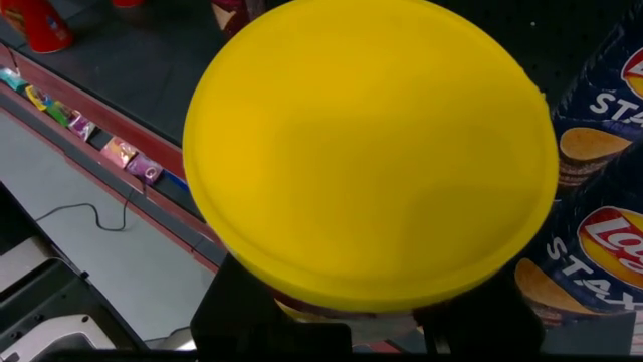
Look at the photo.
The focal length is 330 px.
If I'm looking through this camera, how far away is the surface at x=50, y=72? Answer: The depth is 52.1 cm.
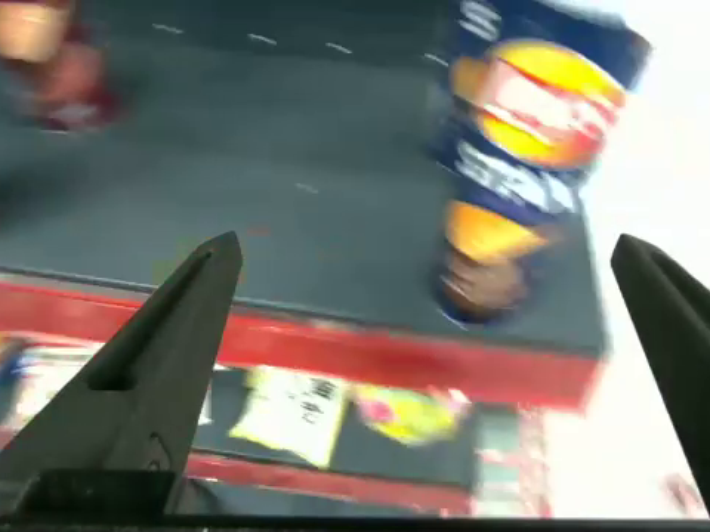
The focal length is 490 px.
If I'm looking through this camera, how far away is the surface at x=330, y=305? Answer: The depth is 31.7 cm.
